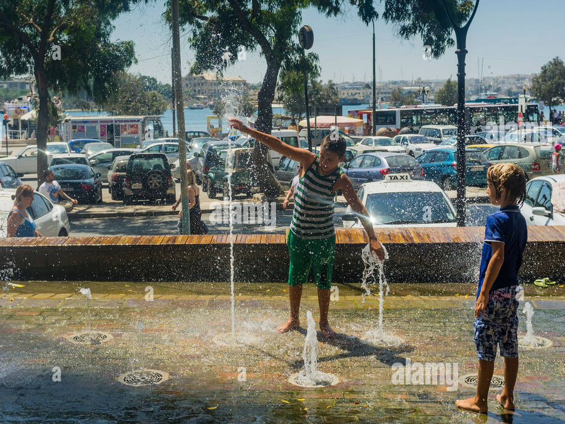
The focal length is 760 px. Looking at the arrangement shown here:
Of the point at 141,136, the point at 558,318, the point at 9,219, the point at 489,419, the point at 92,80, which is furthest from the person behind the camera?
the point at 141,136

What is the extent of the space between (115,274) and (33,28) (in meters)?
17.0

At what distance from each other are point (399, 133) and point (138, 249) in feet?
164

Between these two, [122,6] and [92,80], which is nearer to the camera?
[122,6]

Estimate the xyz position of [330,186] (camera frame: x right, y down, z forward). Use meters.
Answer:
(0.41, -0.22, 6.65)

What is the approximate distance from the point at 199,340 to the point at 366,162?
19803 millimetres

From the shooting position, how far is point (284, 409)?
505cm

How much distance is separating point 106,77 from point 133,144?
26520 mm

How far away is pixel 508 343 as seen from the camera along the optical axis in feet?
16.4

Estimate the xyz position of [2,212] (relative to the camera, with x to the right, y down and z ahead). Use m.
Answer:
(-4.25, 0.00, 11.33)

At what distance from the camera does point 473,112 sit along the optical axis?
56.5m

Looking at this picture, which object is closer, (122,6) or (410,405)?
(410,405)

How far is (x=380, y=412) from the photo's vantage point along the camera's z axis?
5.01m

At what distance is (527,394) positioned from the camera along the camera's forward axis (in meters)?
5.39

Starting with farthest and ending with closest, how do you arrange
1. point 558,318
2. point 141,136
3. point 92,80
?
point 141,136
point 92,80
point 558,318

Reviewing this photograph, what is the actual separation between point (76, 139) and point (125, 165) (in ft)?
73.5

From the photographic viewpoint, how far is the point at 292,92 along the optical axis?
23422 mm

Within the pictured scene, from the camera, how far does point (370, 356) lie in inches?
248

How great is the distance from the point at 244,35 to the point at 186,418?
19.1 meters

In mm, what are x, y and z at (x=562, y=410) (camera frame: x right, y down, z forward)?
(1843, 1311, 5054)

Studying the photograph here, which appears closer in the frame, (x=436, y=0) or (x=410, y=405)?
(x=410, y=405)

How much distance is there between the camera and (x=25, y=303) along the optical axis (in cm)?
817

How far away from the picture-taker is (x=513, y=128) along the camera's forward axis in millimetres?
54336
